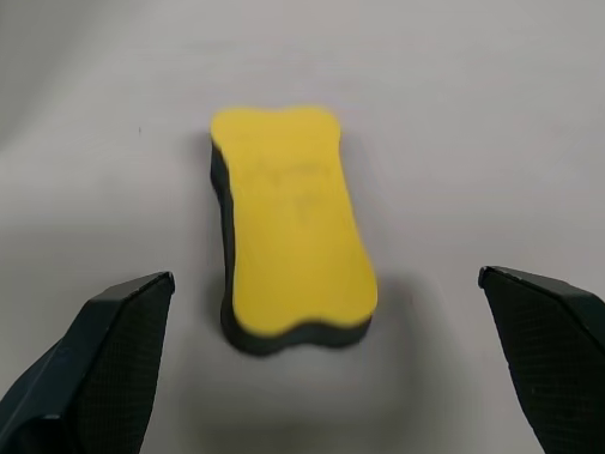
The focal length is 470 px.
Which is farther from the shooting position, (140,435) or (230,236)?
(230,236)

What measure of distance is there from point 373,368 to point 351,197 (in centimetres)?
5.2

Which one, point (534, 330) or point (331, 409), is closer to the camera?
point (534, 330)

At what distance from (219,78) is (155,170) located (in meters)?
0.043

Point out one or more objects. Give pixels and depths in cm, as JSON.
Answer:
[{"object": "yellow eraser", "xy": [292, 229], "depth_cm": 12.1}]

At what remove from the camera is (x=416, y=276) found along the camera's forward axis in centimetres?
13.7

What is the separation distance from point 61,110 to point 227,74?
0.182 feet

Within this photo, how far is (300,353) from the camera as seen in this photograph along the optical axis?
0.123 meters

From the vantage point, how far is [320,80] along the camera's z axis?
0.170m

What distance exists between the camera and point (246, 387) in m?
0.116

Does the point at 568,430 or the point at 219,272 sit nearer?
the point at 568,430

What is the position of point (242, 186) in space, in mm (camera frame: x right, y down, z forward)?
(-16, -11, 125)

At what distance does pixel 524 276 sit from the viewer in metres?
0.094

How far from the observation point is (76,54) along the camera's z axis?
0.514 ft

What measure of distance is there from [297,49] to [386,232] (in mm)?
79

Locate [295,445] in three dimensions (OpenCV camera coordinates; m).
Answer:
(-0.002, 0.052, 0.111)

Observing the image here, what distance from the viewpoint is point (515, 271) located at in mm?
99

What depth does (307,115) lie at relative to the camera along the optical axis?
0.463 feet
